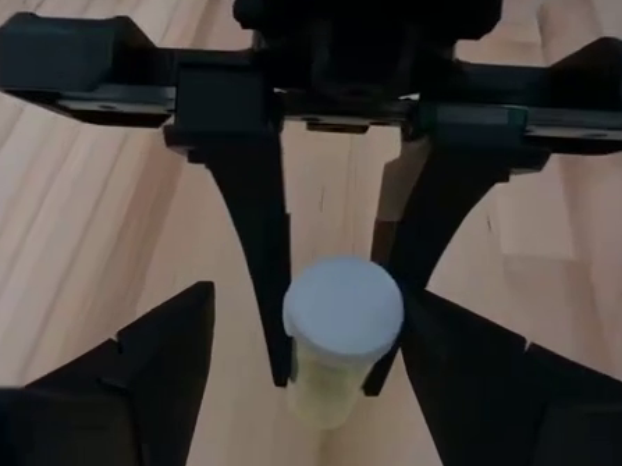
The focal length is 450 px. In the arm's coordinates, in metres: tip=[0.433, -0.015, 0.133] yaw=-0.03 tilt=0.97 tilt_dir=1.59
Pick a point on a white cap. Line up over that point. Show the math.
White cap: pixel (343, 305)
Spot straight below the gripper: (314, 310)
Offset right in the picture ≈ 0.006 m
Offset up in the picture ≈ -0.004 m
Picture right, in the arm's axes = (cos(yaw), sin(yaw)) = (cos(-0.03), sin(-0.03)) = (1.000, -0.030)
Picture up, in the arm's axes = (-sin(yaw), cos(yaw)) = (0.030, 1.000)
Move = offset right · picture right + offset up · picture up = 0.006 · (1.000, -0.030) + (-0.004) · (0.030, 1.000) = (0.006, -0.004) m
Goal = tip + move = (0.433, -0.015) + (0.006, -0.004) = (0.439, -0.019) m
Length of the move = √(0.006² + (-0.004)²) = 0.007 m
Lined up before moving (within 0.02 m)? 0.007 < 0.02, so yes
